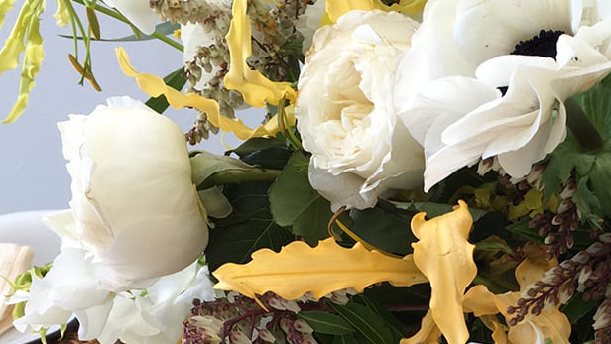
How far away from the viewer does the yellow gloriosa lily petal at column 316, row 271 sit?
22.6 inches

What's the distance to the white anemone flower at column 516, row 49 from the camera position?
22.7 inches

How long would a straight line from the yellow gloriosa lily petal at column 316, row 271 to the white anemone flower at column 516, row 49 be?
4.3 inches

distance from camera to the spot at column 533, row 29?
22.6 inches

How far away from the viewer does the spot at column 576, row 259 sit?
22.8 inches

